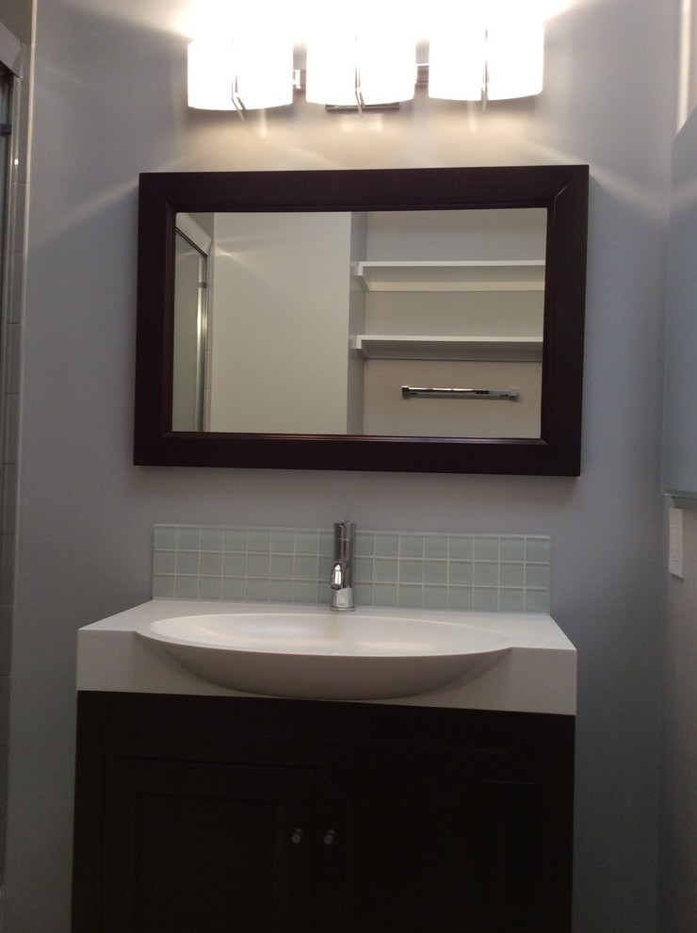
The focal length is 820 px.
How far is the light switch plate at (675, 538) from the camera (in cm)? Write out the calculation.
Opposite edges: (676, 507), (675, 577)
Physical size ~ 13.7 cm
Apparent size = sqrt((676 - 675)**2 + (577 - 507)**2) = 70 px
Depth = focal length * physical size / apparent size = 820 * 13.7 / 70 = 160.5 cm
